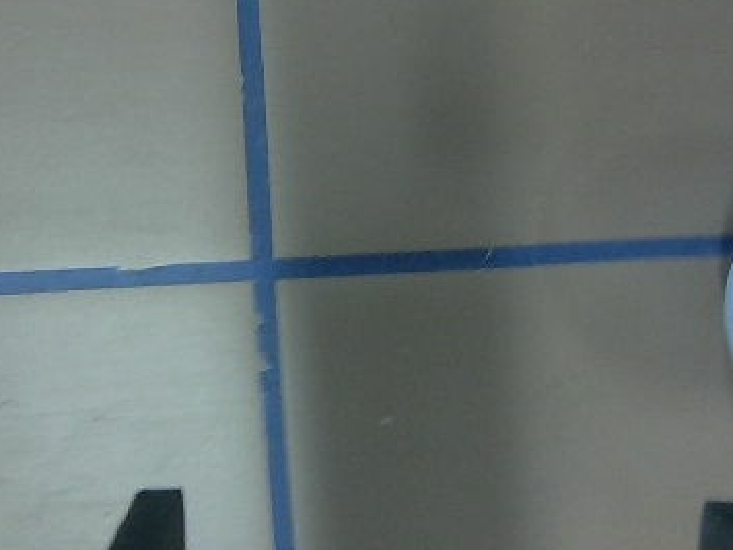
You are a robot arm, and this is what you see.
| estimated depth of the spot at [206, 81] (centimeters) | 40.8 |
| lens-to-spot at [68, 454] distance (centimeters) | 43.6 |
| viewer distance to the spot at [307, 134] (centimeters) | 41.5 |
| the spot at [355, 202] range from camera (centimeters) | 42.2 |
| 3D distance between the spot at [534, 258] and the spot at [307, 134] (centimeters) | 11.6 |
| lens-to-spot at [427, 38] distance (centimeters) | 41.0 |
